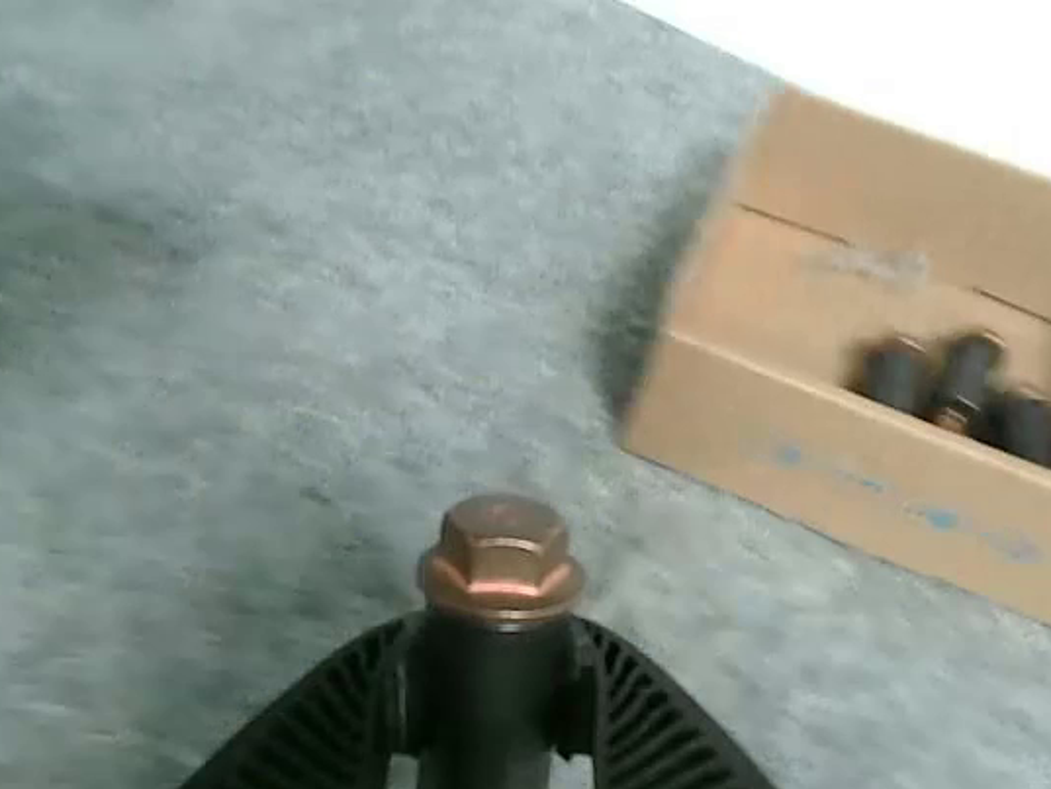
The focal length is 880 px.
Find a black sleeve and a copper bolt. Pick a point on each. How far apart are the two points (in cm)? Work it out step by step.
Black sleeve: pixel (480, 725), depth ~ 11.3 cm
Copper bolt: pixel (500, 556), depth ~ 10.7 cm
Offset in the image plane ~ 2.2 cm
Depth offset = 11.3 - 10.7 = 0.6 cm
Total distance = sqrt(offset in the image plane**2 + depth offset**2) = sqrt(2.2**2 + 0.6**2) = 2.3 cm
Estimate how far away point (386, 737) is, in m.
0.106
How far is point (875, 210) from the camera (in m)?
0.341
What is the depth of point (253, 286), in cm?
29.2
